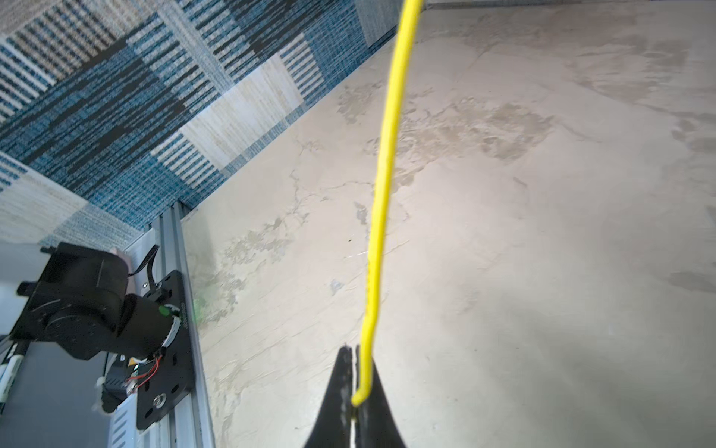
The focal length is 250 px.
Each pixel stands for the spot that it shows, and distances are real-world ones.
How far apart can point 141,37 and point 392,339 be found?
23.09 inches

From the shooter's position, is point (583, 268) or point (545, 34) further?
point (545, 34)

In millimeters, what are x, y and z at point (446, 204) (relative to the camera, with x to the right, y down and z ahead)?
(104, -17, 283)

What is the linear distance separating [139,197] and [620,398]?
0.74 meters

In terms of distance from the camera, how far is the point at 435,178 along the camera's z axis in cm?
31.0

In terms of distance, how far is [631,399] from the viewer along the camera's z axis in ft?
0.51

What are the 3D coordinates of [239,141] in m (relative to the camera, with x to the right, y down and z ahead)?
(-0.265, -0.173, 0.583)

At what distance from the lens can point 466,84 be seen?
0.38 metres

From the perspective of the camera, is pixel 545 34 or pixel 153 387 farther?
pixel 545 34

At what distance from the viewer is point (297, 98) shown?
607 mm

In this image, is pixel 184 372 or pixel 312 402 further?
pixel 184 372

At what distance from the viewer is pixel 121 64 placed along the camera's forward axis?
16.77 inches

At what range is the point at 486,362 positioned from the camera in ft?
0.63

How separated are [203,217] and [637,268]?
584 millimetres

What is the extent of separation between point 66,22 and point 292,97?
361mm

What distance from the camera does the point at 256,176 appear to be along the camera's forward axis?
48.7cm

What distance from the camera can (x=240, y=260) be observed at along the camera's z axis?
1.221 feet

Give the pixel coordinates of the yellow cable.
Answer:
(387, 155)
